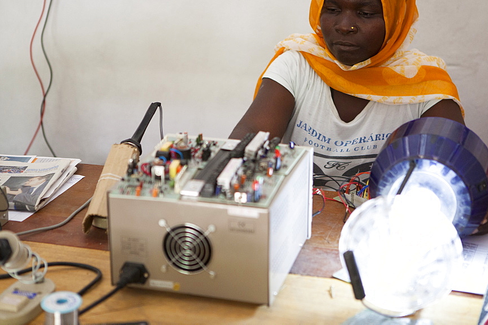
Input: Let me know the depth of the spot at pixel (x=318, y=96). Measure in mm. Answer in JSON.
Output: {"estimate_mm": 1582}
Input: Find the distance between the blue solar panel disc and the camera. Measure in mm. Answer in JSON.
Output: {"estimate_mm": 1017}
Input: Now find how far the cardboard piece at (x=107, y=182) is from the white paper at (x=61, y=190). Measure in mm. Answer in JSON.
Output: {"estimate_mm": 187}
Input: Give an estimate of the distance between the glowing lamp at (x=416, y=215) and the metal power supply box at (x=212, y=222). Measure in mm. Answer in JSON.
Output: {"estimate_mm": 256}
